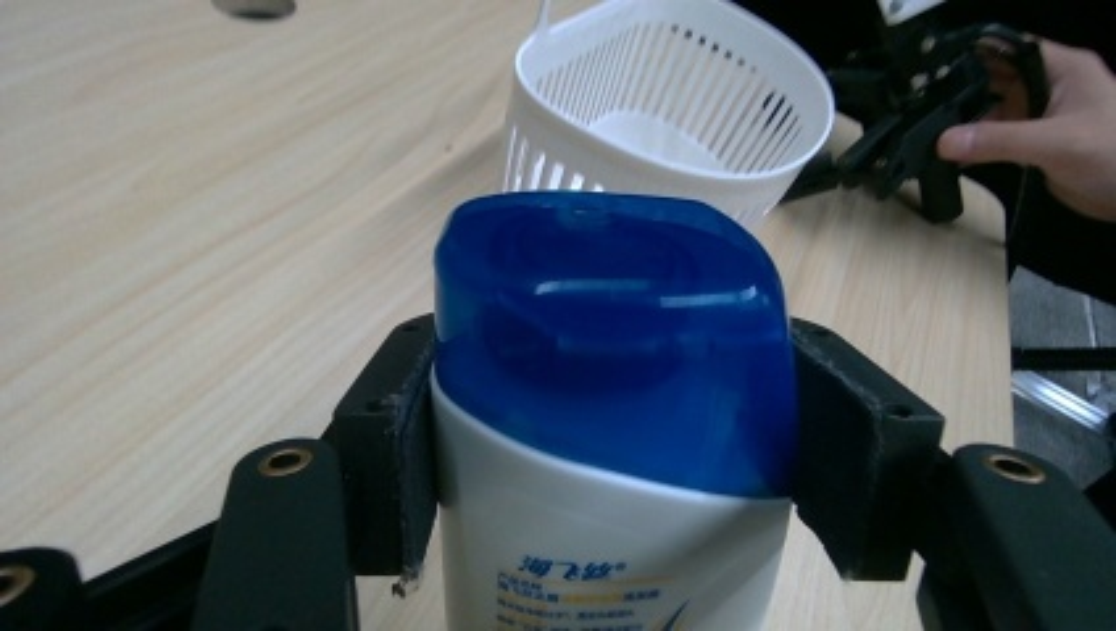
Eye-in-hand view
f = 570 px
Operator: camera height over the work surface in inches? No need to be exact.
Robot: 8in.
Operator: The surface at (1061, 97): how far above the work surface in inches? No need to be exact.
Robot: 4in.
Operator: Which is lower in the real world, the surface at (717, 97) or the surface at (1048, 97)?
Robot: The surface at (717, 97).
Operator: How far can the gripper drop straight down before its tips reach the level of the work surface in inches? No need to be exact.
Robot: 5in.
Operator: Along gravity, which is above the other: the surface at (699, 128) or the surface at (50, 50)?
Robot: The surface at (699, 128).
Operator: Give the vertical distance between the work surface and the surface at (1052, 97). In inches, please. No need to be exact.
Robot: 4in.
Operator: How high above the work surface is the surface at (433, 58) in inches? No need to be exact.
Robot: 0in.
